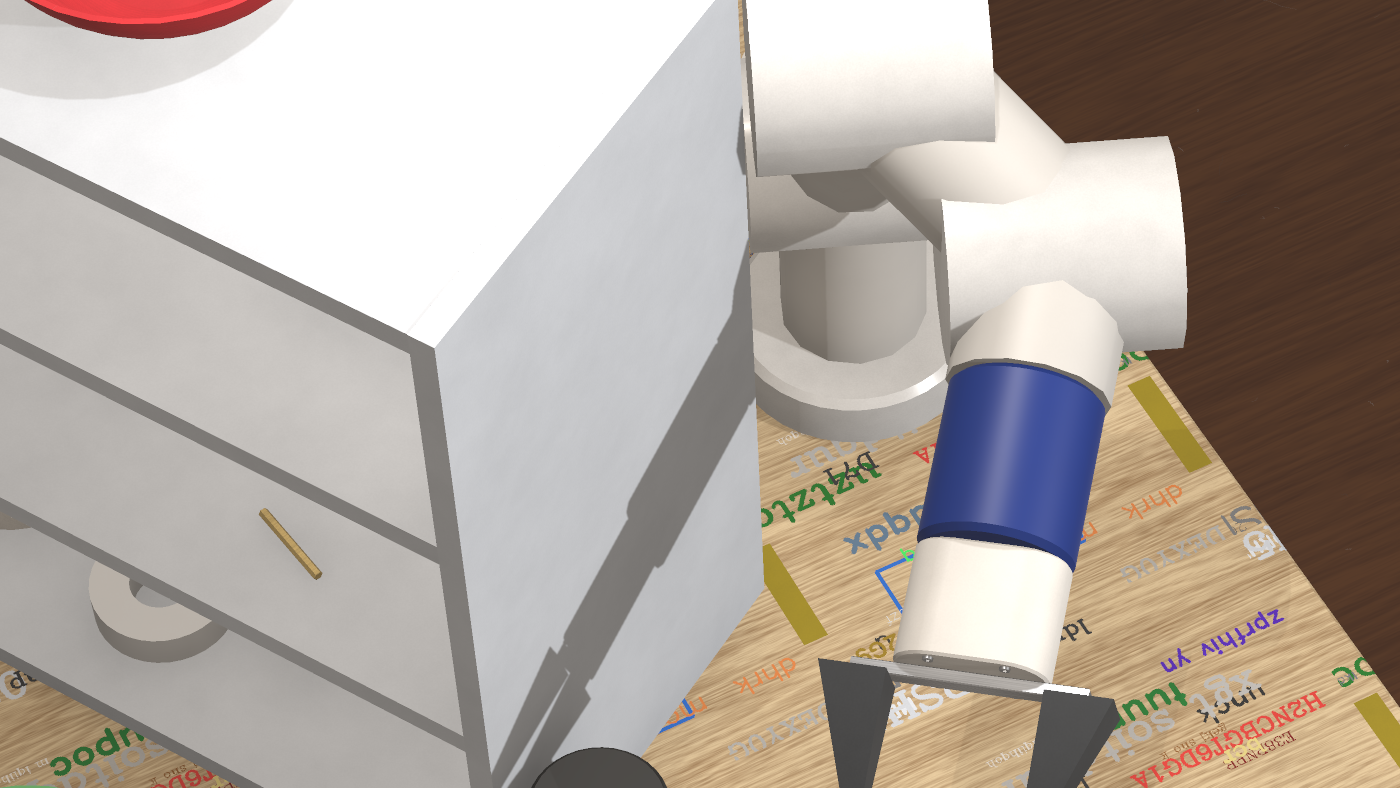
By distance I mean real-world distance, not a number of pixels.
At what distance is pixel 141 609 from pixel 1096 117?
144.0 cm

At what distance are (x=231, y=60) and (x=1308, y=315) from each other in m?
1.649

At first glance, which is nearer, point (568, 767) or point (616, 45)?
point (616, 45)

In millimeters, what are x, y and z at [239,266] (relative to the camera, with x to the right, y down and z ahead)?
(-187, -52, 1955)

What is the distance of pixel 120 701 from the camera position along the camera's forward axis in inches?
92.65

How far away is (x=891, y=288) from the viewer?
94.13 inches

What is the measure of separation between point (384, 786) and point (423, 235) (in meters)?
0.450

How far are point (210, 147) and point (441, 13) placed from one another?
11.6 cm

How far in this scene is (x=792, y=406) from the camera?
7.980 ft

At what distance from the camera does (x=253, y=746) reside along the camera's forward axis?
2.335 m

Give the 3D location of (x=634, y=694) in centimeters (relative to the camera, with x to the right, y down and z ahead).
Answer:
(-3.1, 14.3, 229.3)

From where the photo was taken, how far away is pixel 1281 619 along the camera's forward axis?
2.373 meters

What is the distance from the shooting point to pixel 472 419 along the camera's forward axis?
1979 millimetres

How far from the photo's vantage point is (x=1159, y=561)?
2396 millimetres

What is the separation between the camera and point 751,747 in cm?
234.0

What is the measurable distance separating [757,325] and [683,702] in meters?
0.211

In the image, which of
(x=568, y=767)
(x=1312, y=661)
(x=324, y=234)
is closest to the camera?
(x=324, y=234)

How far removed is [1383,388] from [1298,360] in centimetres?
6.5

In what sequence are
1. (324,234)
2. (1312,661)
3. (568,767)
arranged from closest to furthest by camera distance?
(324,234) < (568,767) < (1312,661)

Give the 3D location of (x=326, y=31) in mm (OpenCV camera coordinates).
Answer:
(-156, -152, 2016)

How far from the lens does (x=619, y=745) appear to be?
2304 mm

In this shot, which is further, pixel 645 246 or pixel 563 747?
pixel 563 747

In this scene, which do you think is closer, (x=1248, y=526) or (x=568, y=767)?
(x=568, y=767)
